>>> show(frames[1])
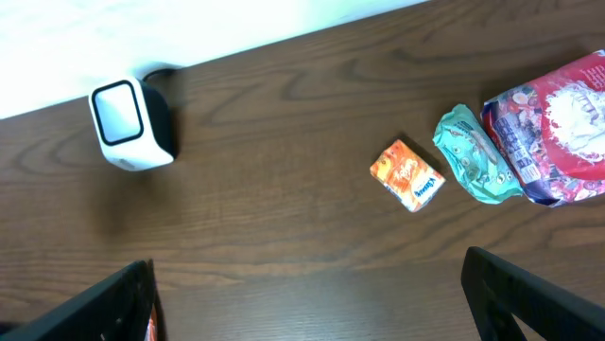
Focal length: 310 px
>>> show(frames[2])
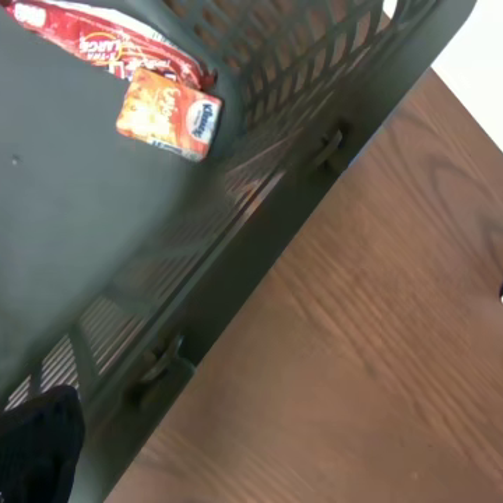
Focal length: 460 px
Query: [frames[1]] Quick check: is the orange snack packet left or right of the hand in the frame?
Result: right
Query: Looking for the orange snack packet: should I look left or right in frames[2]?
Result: left
